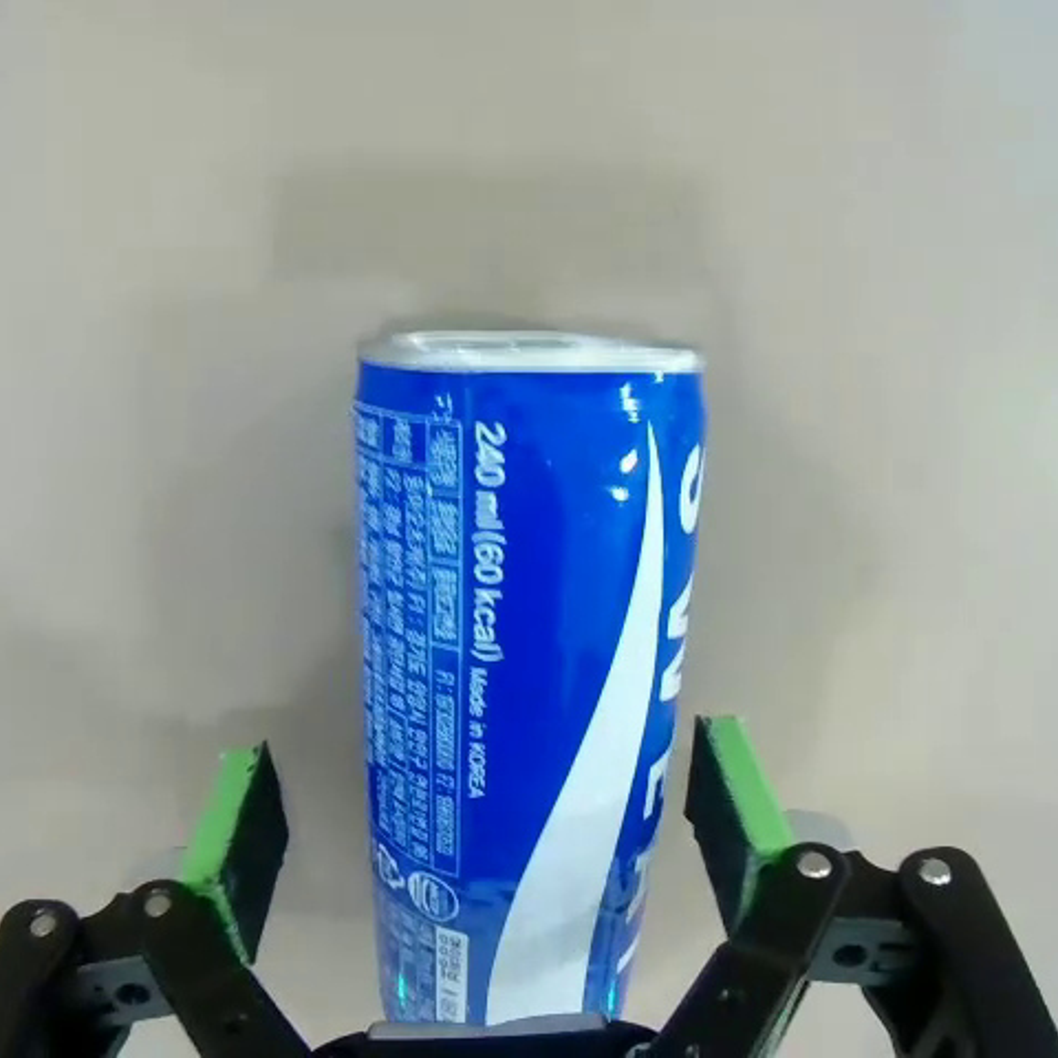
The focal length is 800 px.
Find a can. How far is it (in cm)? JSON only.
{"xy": [530, 461], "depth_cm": 9.5}
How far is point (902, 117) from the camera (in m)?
0.13
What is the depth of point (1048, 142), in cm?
12.6
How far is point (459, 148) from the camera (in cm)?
12.8
